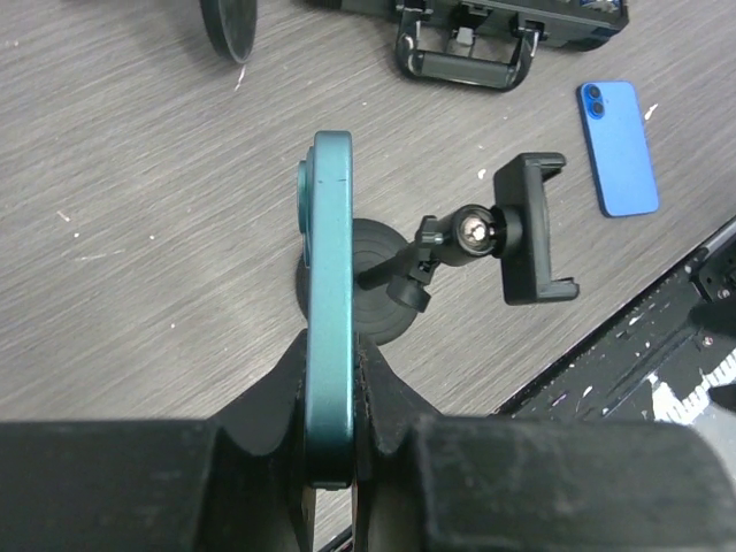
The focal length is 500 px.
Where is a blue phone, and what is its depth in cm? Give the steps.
Pixel: (613, 120)
Endpoints: (605, 82), (632, 215)
Span in pixels = √((632 − 605)² + (215 − 82)²) = 136 px
Real span ≈ 14.7 cm
Depth = focal length × real span / span in pixels = 500 × 14.7 / 136 = 54.0 cm
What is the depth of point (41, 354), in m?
0.371
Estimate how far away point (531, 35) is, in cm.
46.8
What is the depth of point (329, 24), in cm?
46.5
